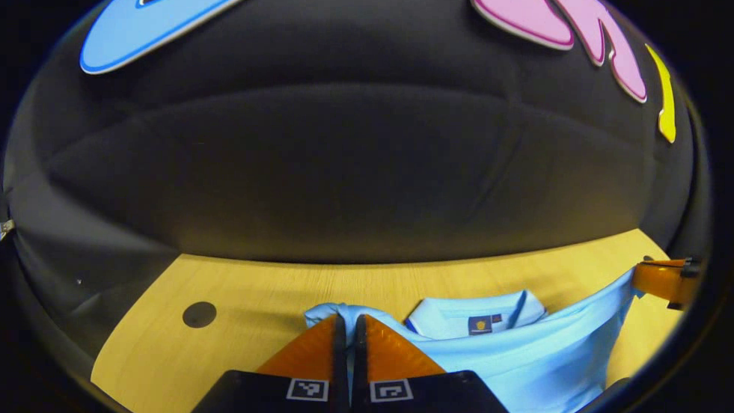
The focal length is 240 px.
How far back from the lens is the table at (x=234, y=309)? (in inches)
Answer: The estimated depth of the table at (x=234, y=309) from the camera is 10.3 in.
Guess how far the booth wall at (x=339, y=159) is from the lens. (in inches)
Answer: The z-distance from the camera to the booth wall at (x=339, y=159) is 7.9 in.
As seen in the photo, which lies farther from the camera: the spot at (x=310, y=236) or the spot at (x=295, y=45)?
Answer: Between the spot at (x=310, y=236) and the spot at (x=295, y=45), the more distant from the lens is the spot at (x=310, y=236).
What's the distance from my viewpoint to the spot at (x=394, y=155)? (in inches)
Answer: Measured from the camera, the spot at (x=394, y=155) is 7.8 in away.
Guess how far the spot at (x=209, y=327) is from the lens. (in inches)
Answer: The z-distance from the camera to the spot at (x=209, y=327) is 8.8 in.
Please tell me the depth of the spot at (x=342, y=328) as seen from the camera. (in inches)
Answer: The distance from the camera to the spot at (x=342, y=328) is 4.9 in.
